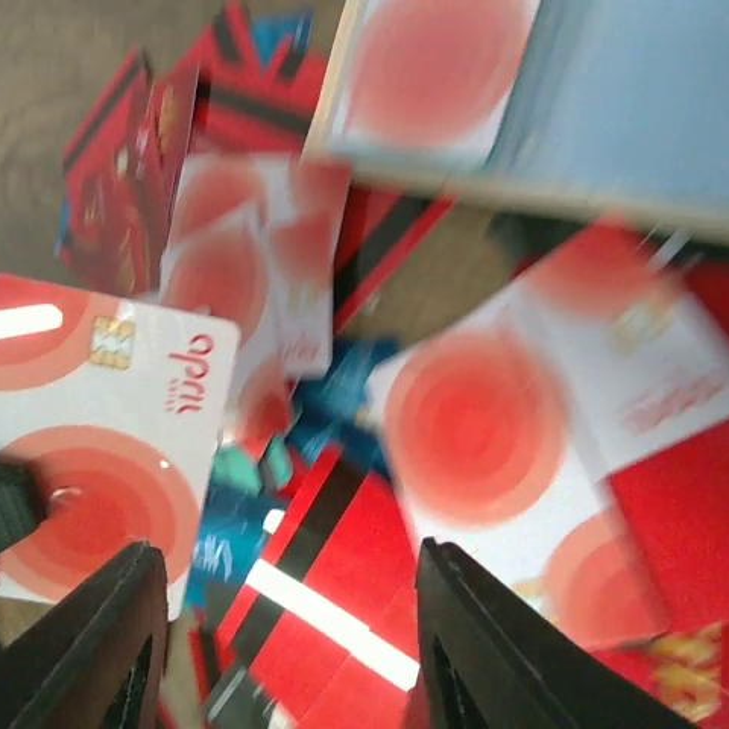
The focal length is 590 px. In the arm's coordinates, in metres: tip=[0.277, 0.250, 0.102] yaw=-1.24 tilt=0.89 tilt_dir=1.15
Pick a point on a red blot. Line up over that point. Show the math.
Red blot: at (438, 64)
Going straight down, the gripper lands at: (497, 525)
Offset right in the picture ≈ -0.007 m
Offset up in the picture ≈ 0.127 m
Picture right, in the arm's axes = (cos(yaw), sin(yaw)) = (cos(-1.24), sin(-1.24)) = (0.325, -0.946)
Picture up, in the arm's axes = (-sin(yaw), cos(yaw)) = (0.946, 0.325)
Move = offset right · picture right + offset up · picture up = -0.007 · (0.325, -0.946) + 0.127 · (0.946, 0.325) = (0.118, 0.048) m
New position = tip + move = (0.277, 0.250) + (0.118, 0.048) = (0.395, 0.298) m
Length of the move = √(0.118² + 0.048²) = 0.127 m
Lined up before the move (within 0.02 m)? 0.127 ≥ 0.02, so no
